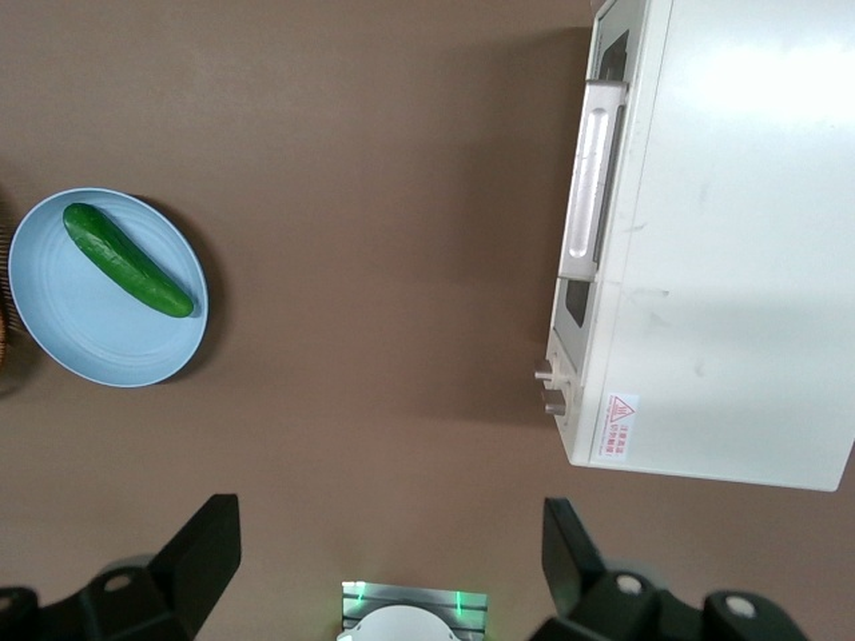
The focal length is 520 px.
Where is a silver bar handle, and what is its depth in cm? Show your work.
Pixel: (604, 94)
Opposite edges: (574, 278), (607, 81)
Size in pixels = sqrt((607 - 574)**2 + (278 - 81)**2) = 200 px
Actual size ~ 13.0 cm
Depth = focal length * actual size / size in pixels = 520 * 13.0 / 200 = 33.8 cm
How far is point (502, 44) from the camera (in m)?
0.495
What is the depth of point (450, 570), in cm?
67.6
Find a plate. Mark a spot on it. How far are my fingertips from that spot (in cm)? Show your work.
Where the fingertips would meet: at (401, 498), depth ~ 15.5 cm
Plate: at (96, 330), depth ~ 59.7 cm
Ahead = object depth - fingertip depth = 59.7 - 15.5 = 44.2 cm
Right of the fingertips ~ -38.4 cm
Down from the fingertips ~ -4.2 cm
Straight-line distance = sqrt(ahead**2 + right**2 + down**2) = sqrt(44.2**2 + (-38.4)**2 + (-4.2)**2) = 58.7 cm
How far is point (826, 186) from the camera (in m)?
0.320
